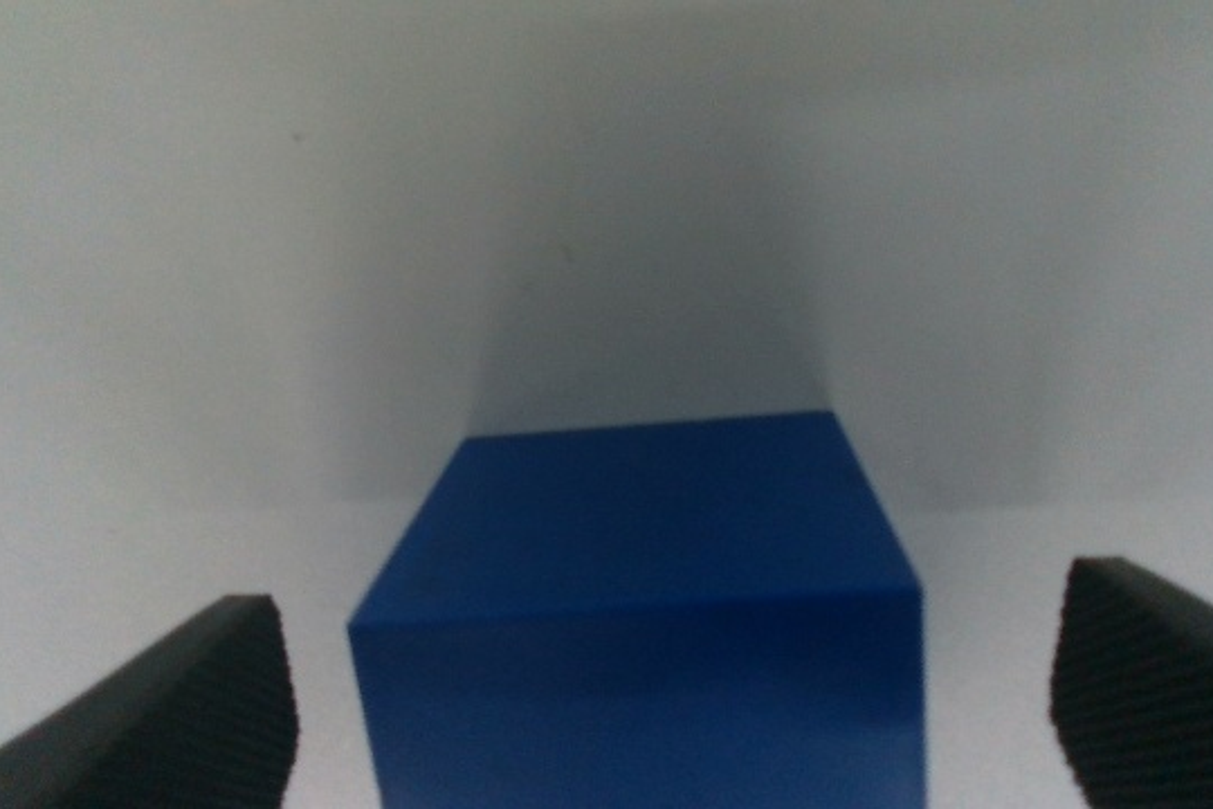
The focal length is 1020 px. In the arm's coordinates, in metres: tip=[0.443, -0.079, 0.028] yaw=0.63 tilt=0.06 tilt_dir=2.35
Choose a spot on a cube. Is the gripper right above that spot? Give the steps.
Cube: pixel (641, 612)
Where the gripper would land: (662, 670)
Gap right in the image ≈ -0.002 m
Gap up in the image ≈ 0.011 m
Image right, in the arm's axes = (cos(yaw), sin(yaw)) = (cos(0.63), sin(0.63)) = (0.808, 0.589)
Image up, in the arm's axes = (-sin(yaw), cos(yaw)) = (-0.589, 0.808)
Move = gap right × image right + gap up × image up = -0.002 × (0.808, 0.589) + 0.011 × (-0.589, 0.808) = (-0.008, 0.008) m
Goal = tip + move = (0.443, -0.079) + (-0.008, 0.008) = (0.435, -0.071) m
Distance to move = √((-0.008)² + 0.008²) = 0.011 m
Lined up (within 0.02 m)? 0.011 < 0.02, so yes
